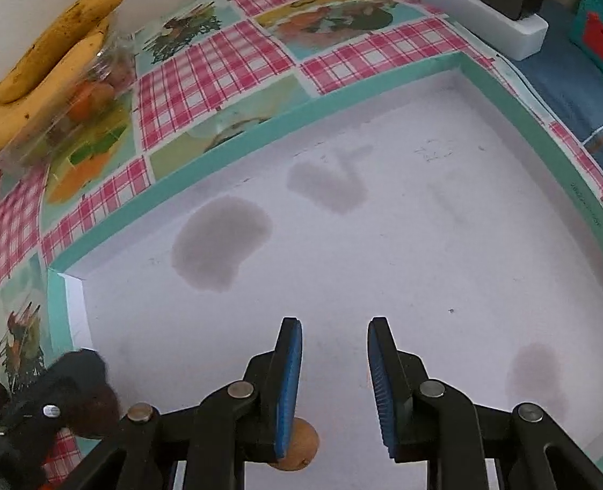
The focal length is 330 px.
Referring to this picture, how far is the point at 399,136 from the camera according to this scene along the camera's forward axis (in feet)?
0.575

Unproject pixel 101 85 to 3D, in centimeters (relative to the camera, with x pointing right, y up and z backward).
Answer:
(-18.0, 13.9, -22.7)

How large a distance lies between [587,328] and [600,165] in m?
0.111

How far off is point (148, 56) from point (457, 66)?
29.8 centimetres

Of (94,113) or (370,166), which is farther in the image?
(94,113)

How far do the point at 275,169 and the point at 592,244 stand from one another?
0.181 meters

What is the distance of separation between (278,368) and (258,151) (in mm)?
123

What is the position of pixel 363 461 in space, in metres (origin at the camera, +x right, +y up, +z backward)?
(0.026, -0.098, -0.124)

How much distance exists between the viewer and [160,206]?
0.177 m

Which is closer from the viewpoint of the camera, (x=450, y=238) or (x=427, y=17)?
(x=450, y=238)

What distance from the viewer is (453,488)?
42 millimetres

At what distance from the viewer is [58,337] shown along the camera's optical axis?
0.153 meters

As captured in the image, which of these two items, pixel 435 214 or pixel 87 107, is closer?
pixel 435 214

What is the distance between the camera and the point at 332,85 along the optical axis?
195mm

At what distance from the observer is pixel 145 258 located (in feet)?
0.604

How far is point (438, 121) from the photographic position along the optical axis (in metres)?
0.173

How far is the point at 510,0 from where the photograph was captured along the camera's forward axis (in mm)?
155

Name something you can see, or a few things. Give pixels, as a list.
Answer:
- small brown fruit (300, 452)
